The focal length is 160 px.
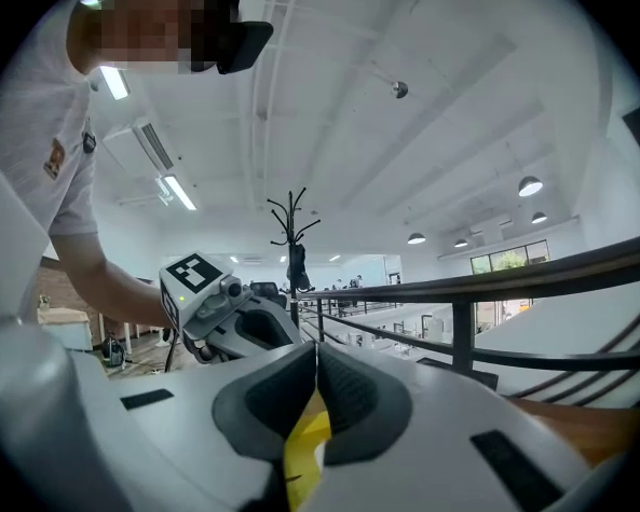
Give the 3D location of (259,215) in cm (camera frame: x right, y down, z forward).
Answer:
(-202.8, -139.4, 520.0)

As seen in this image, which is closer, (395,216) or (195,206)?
(195,206)

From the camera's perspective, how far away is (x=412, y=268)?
702.1 cm

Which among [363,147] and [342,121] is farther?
[363,147]

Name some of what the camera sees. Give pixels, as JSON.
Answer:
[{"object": "dark railing", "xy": [507, 287]}]

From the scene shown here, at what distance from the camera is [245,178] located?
3.611 metres

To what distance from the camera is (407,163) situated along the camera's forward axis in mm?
3888

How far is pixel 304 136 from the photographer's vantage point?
3027mm

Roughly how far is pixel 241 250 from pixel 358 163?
4.488 metres

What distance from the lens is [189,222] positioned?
4.525 m

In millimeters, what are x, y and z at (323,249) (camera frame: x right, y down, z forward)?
(118, -235, 5900)

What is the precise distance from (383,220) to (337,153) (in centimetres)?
379.7

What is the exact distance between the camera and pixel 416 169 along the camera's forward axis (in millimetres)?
4091

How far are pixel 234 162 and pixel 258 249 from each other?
2.877 m

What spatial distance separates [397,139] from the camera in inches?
125.78

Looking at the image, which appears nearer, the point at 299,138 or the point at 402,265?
the point at 299,138

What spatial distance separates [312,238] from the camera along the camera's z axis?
577.4 cm

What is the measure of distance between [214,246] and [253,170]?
9.717 ft
